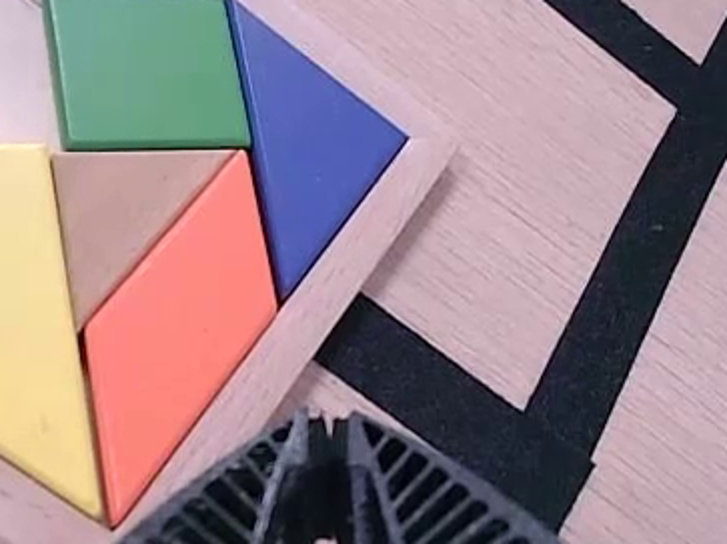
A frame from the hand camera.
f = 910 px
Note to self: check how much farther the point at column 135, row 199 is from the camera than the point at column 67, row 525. 2.3cm
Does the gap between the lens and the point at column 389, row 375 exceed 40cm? no
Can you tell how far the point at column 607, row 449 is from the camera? 19.7cm
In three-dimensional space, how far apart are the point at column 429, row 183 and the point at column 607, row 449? 7.1cm
